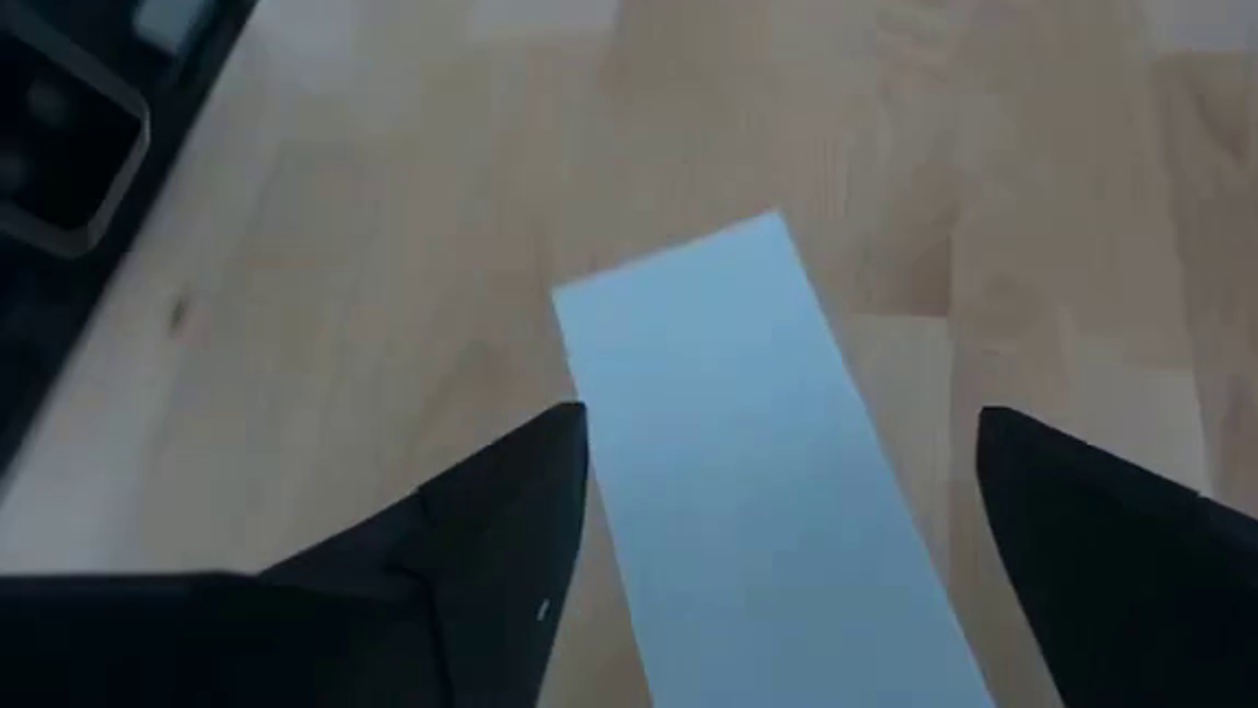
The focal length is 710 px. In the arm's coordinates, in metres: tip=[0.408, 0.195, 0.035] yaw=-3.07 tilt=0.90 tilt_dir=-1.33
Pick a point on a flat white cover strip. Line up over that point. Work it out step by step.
Flat white cover strip: at (746, 470)
Going straight down, the gripper lands at: (791, 486)
Gap right in the image ≈ -0.008 m
Gap up in the image ≈ 0.003 m
Image right, in the arm's axes = (cos(yaw), sin(yaw)) = (cos(-3.07), sin(-3.07)) = (-0.997, -0.072)
Image up, in the arm's axes = (-sin(yaw), cos(yaw)) = (0.072, -0.997)
Move = gap right · image right + gap up · image up = -0.008 · (-0.997, -0.072) + 0.003 · (0.072, -0.997) = (0.008, -0.002) m
Goal = tip + move = (0.408, 0.195) + (0.008, -0.002) = (0.416, 0.193) m
Length of the move = √(0.008² + (-0.002)²) = 0.008 m
Lined up to begin with (within 0.02 m)? 0.008 < 0.02, so yes
